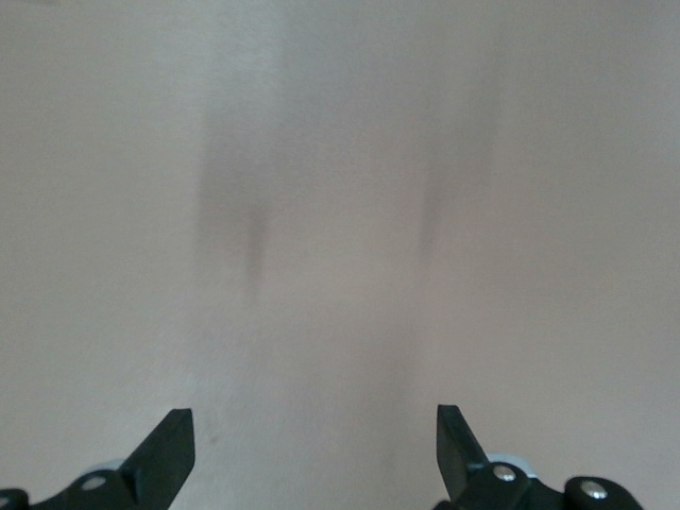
[INFO] closer to camera (the spot at pixel [400, 251] vs the spot at pixel [154, 470]): spot at pixel [154, 470]
[INFO] farther object (the spot at pixel [435, 417] | the spot at pixel [67, 343]): spot at pixel [435, 417]
[INFO] true distance the spot at pixel [67, 343] to the spot at pixel [662, 374] (centimeters): 36.7
